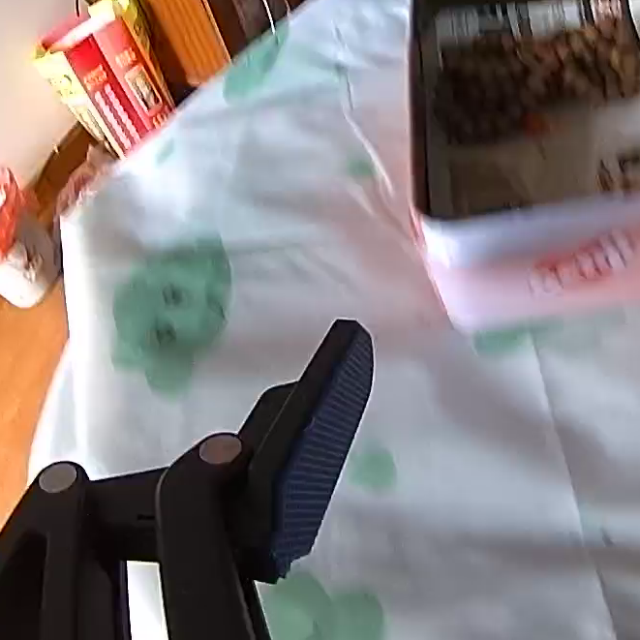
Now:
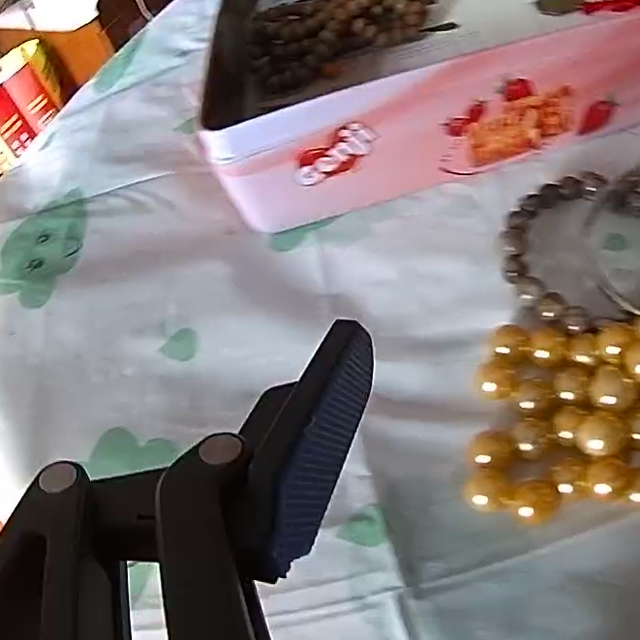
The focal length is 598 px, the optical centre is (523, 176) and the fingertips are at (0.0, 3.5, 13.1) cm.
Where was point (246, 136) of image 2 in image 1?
[483, 234]
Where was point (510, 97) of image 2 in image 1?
out of view
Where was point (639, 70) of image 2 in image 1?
out of view
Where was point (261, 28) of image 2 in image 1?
[457, 65]
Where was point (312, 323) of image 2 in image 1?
[539, 458]
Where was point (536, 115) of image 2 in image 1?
out of view
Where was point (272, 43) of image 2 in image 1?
[468, 84]
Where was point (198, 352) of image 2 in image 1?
[399, 484]
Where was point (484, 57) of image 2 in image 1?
out of view
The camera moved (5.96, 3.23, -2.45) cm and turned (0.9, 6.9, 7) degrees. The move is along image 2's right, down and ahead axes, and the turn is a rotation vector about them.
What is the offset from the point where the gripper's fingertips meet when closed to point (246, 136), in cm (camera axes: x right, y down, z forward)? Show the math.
In image 1: (483, 234)
Lens distortion: too large to triangulate
Depth by eye ~ 16.7 cm
Right of the camera ~ -8.4 cm
Down from the camera ~ -1.2 cm
From the fingertips = (right, down, depth) - fingertips = (-8.4, -1.2, 16.7) - (0.0, 3.5, 13.1) = (-8.4, -4.7, 3.6) cm
Would closing now pinch that exact spot? no
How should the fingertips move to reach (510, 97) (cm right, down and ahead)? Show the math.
In image 1: out of view, so can't triangulate
Depth by eye ~ 19.1 cm
Right of the camera = (x - centre x) * depth / focal length = (510 - 523) * 19.1 / 598 = -0.4 cm
Down from the camera = (y - centre y) * depth / focal length = (97 - 176) * 19.1 / 598 = -2.5 cm
From the fingertips = (right, down, depth) - fingertips = (-0.4, -2.5, 19.1) - (0.0, 3.5, 13.1) = (-0.4, -6.0, 6.0) cm
Would closing now pinch that exact spot? no
